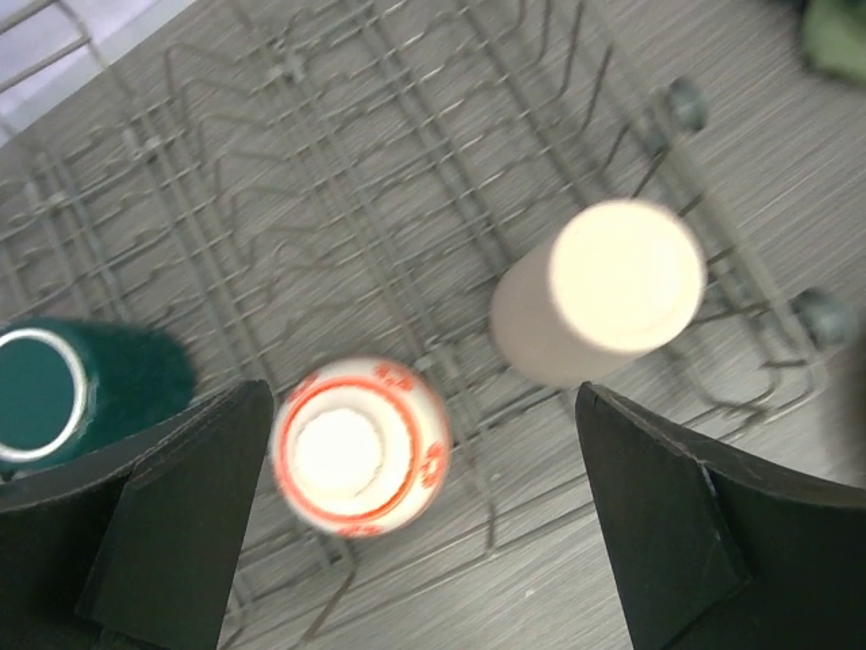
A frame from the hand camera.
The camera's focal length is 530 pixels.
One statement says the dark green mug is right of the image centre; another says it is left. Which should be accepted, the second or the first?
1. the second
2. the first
1.
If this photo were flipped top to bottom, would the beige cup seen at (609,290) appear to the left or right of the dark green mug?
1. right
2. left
1.
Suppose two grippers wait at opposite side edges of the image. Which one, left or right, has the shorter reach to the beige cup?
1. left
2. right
2.
